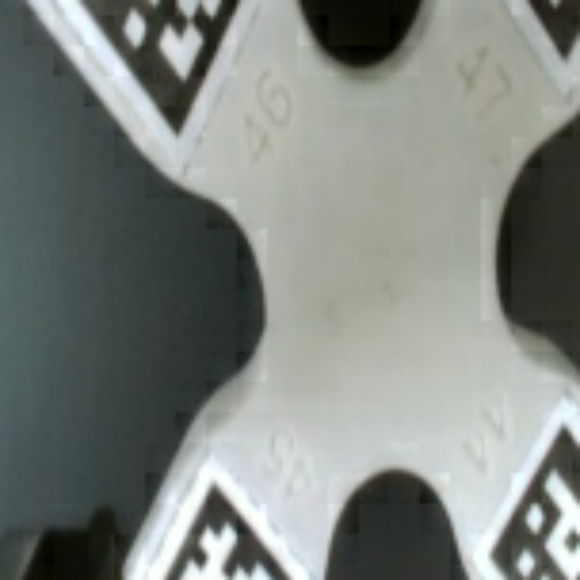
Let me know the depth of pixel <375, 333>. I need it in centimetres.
around 10.5 cm
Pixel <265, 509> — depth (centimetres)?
around 11.3 cm
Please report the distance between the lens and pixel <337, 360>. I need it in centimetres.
around 10.7 cm
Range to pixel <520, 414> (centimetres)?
around 10.7 cm
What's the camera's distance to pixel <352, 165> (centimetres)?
around 10.0 cm
